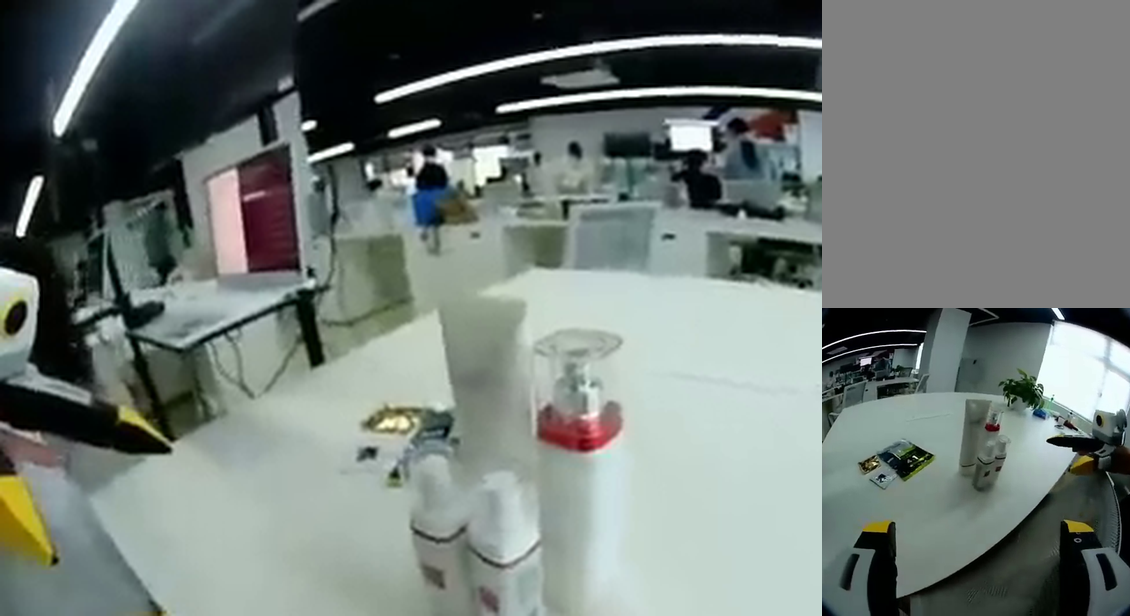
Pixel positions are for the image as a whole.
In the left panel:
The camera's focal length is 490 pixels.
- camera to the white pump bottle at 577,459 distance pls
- 21.3 cm
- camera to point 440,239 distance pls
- 313.1 cm
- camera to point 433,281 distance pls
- 328.7 cm
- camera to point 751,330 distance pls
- 66.0 cm
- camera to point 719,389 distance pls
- 48.2 cm
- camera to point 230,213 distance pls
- 91.9 cm
